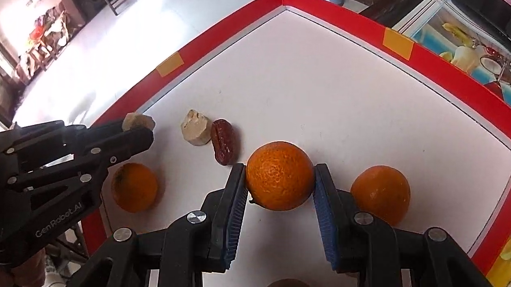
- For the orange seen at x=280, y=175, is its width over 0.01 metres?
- Yes.
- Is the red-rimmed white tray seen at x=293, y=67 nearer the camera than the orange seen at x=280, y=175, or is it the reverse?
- That would be the orange.
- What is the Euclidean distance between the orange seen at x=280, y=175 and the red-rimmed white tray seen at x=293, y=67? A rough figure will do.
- It's about 0.11 metres.
